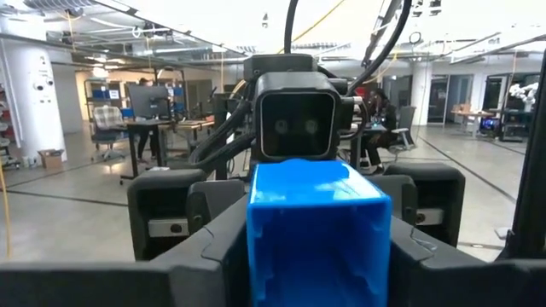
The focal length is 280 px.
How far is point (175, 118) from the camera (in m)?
4.59
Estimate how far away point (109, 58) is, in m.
5.18
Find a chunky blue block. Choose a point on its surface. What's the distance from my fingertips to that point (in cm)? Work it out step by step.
Where the fingertips would meet: at (301, 204), depth ~ 11.0 cm
Chunky blue block: at (345, 255), depth ~ 8.1 cm
Forward = object depth - fingertip depth = 8.1 - 11.0 = -2.9 cm
Right of the fingertips ~ 1.1 cm
Down from the fingertips ~ 1.0 cm
Straight-line distance = sqrt(forward**2 + right**2 + down**2) = sqrt((-2.9)**2 + 1.1**2 + 1.0**2) = 3.3 cm
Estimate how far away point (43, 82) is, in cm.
469.1
